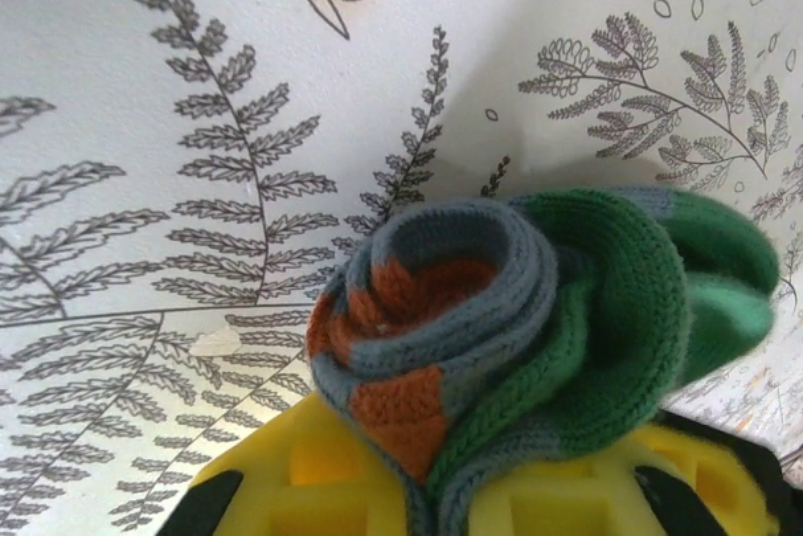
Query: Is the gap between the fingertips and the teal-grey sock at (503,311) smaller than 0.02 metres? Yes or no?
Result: no
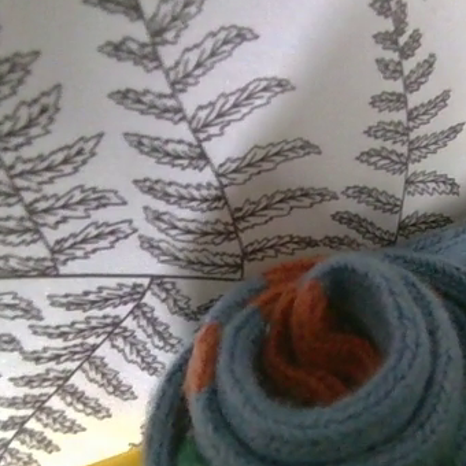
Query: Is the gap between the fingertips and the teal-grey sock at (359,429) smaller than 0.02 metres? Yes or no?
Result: no
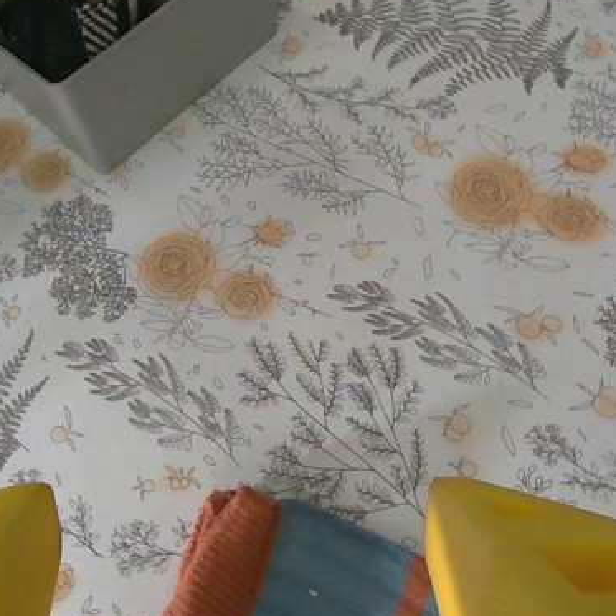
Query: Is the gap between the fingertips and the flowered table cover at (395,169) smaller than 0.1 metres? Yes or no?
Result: no
